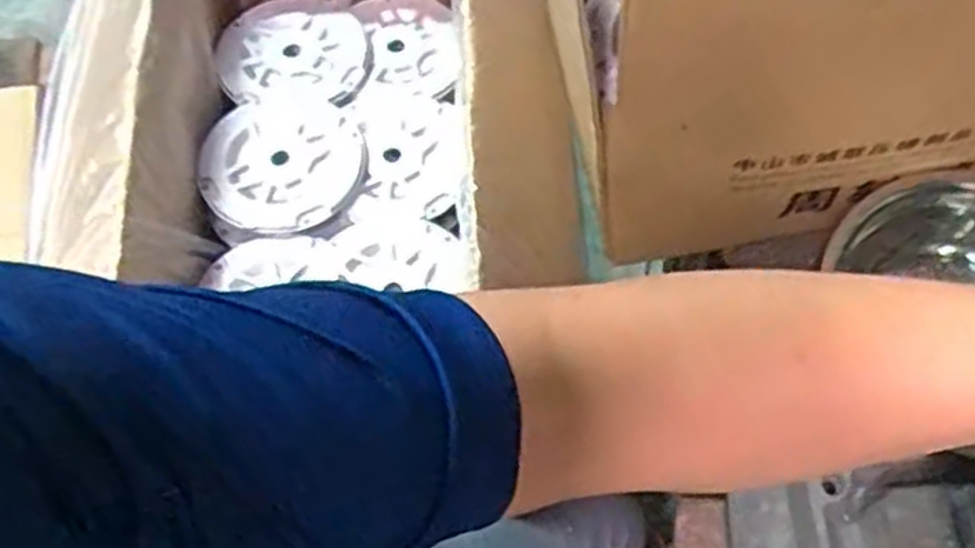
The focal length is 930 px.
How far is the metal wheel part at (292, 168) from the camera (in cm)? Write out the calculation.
Endpoints: (197, 168), (367, 168)
Physical size ≈ 14.8 cm
Size in the image = 367 - 197 = 170 px
Distance = focal length · physical size / size in the image = 930 · 14.8 / 170 = 81.0 cm
